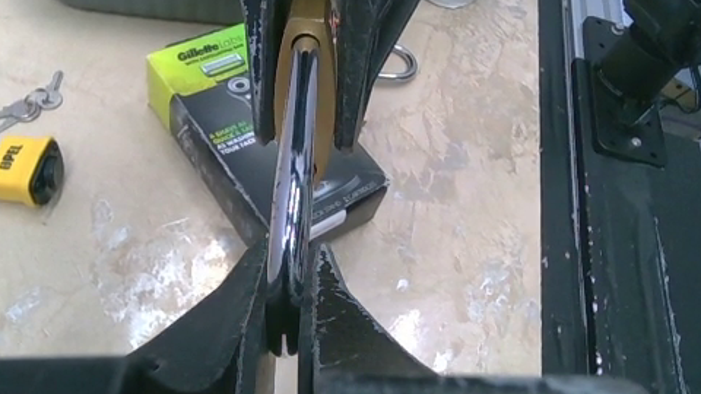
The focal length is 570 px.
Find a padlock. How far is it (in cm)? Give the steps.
Pixel: (24, 171)
Opposite edges: (6, 201), (9, 138)
Size in the image = √((9 − 6)² + (201 − 138)²) = 63 px
Actual size ≈ 4.4 cm
Distance from the camera = focal length × actual size ÷ size in the image = 570 × 4.4 ÷ 63 = 39.8 cm
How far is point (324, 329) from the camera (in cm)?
8.9
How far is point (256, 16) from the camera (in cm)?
16.5
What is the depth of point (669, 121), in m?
0.567
